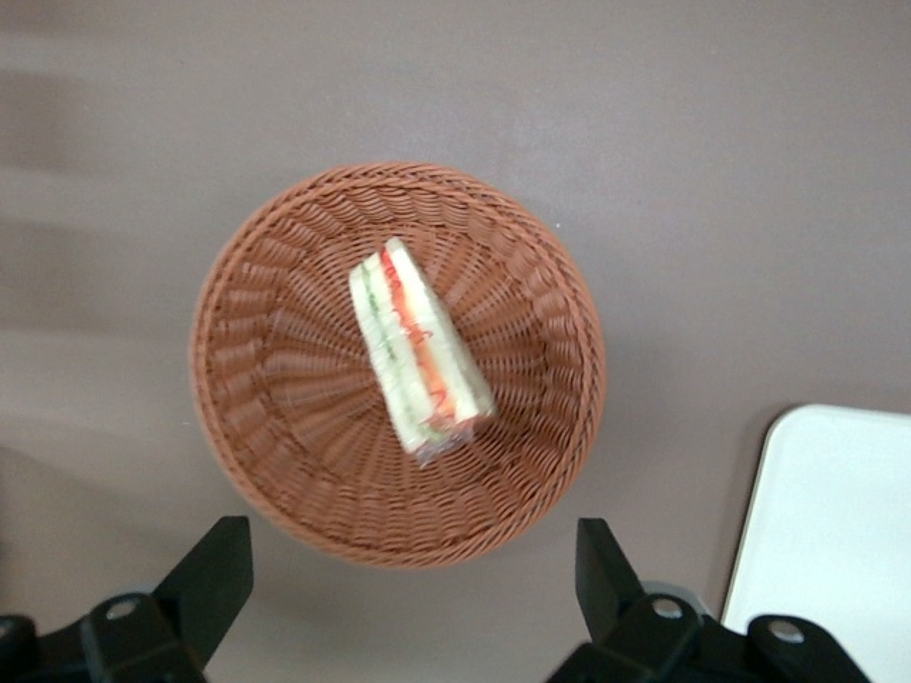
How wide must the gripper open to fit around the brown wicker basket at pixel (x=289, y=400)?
Approximately 28.7 centimetres.
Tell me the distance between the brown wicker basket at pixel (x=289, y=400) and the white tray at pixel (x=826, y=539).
Approximately 45.0 centimetres.
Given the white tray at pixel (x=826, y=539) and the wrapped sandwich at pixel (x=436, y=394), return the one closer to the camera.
The wrapped sandwich.
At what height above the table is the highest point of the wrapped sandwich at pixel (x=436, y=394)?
Approximately 13.2 centimetres.
